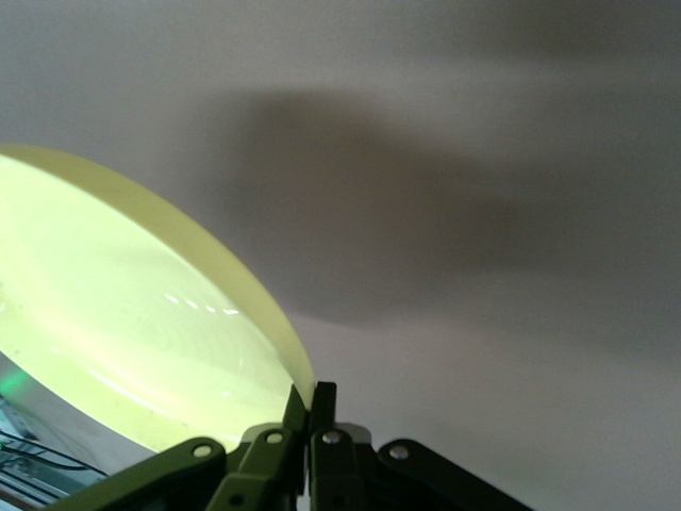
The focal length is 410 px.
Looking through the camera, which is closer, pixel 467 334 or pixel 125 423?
pixel 125 423

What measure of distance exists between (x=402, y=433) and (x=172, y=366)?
0.896 feet

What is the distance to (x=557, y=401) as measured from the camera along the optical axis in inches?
12.09

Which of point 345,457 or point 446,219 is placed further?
point 446,219

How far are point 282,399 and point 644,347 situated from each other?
0.752ft

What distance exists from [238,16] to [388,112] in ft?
0.339

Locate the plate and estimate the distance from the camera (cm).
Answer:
[127,318], 18.5 cm

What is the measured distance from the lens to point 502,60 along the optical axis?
0.201 m

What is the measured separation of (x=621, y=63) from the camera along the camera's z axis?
18.5cm

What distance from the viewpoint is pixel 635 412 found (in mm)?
286

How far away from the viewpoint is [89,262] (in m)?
0.166

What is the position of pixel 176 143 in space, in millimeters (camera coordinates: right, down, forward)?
(-124, -85, 305)

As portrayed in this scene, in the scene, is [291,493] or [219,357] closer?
[291,493]

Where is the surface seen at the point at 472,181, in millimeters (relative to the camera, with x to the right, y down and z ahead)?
(76, -44, 239)

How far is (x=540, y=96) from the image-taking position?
0.204m

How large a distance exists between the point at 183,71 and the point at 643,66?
0.258 metres

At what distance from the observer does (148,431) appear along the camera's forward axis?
20.8cm

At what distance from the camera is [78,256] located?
0.165 m
